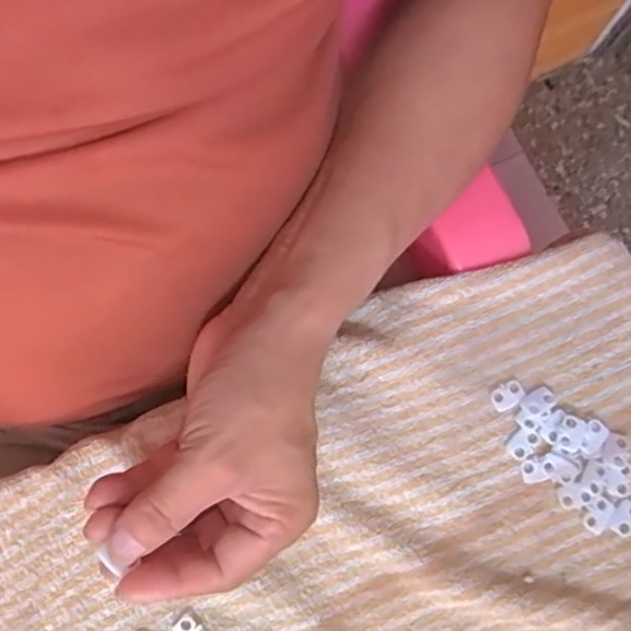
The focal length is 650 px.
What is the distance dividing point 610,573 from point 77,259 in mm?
300

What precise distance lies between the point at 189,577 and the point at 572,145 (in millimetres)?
861

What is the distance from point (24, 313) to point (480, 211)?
0.832 ft

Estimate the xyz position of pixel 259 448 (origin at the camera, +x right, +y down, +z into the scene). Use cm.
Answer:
(-2.2, 5.3, 25.7)

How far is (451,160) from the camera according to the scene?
31.6 centimetres

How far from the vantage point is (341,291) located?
11.36 inches

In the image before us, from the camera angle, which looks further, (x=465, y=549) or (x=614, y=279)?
(x=614, y=279)

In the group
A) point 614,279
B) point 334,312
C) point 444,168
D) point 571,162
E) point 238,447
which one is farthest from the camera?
point 571,162

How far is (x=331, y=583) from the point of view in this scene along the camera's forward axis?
0.322 metres

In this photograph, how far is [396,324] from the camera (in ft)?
1.151

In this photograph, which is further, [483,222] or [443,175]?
[483,222]

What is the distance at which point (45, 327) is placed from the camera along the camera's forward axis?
0.283 meters

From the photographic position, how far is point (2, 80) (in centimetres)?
22.0

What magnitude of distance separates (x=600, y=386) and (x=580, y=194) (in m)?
0.642

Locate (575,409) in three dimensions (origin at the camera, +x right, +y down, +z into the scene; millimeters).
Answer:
(138, 50, 345)

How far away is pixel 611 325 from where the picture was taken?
0.357m

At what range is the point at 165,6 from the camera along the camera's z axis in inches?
8.70

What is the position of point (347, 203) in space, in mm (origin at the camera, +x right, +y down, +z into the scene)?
(15, -52, 304)

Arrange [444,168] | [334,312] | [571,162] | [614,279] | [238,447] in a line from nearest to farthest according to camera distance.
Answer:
[238,447]
[334,312]
[444,168]
[614,279]
[571,162]

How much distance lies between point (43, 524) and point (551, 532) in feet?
0.853

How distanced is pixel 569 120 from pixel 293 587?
0.835m

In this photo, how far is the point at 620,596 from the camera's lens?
12.94 inches
